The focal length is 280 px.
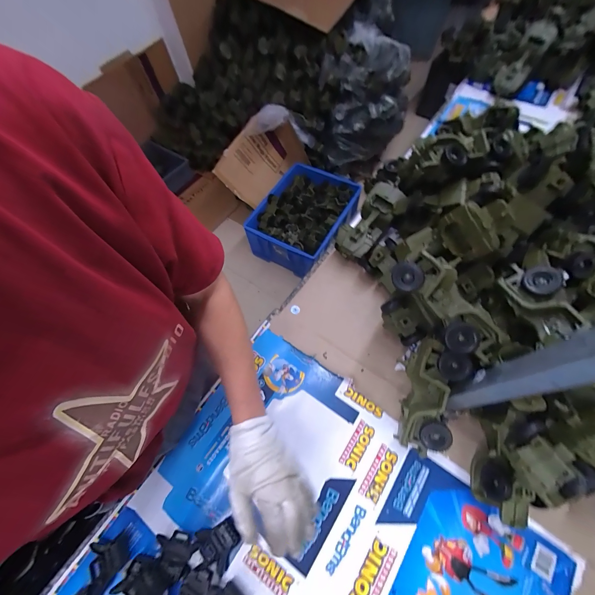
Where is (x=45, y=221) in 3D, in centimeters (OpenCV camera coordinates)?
(-14.9, -4.5, 16.6)

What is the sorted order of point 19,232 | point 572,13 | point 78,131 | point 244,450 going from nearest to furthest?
1. point 19,232
2. point 78,131
3. point 244,450
4. point 572,13

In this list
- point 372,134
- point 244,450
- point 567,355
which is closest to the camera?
point 567,355

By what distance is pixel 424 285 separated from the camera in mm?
420

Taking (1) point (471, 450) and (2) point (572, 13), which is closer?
(1) point (471, 450)

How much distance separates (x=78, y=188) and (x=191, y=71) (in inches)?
76.87

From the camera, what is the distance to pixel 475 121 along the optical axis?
73.0cm

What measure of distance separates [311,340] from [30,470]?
45.0 centimetres

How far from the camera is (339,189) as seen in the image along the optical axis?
144.7 centimetres

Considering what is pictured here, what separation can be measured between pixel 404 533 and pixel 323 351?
0.312 m

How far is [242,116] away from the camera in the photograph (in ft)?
5.423

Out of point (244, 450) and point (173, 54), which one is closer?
point (244, 450)

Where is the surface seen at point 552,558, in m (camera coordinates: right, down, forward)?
(0.373, 0.382, 0.409)

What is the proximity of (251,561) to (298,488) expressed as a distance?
0.568 ft

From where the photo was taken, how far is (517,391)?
32.6cm

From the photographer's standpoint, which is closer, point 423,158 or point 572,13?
point 423,158

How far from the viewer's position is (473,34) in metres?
1.585

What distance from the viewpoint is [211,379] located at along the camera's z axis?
51.7cm

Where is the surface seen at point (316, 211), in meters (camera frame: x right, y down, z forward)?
(0.091, -0.418, 1.361)

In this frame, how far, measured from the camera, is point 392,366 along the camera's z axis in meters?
0.551

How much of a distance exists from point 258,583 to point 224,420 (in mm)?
236

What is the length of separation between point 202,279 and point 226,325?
0.087m

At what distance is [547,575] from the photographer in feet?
1.318
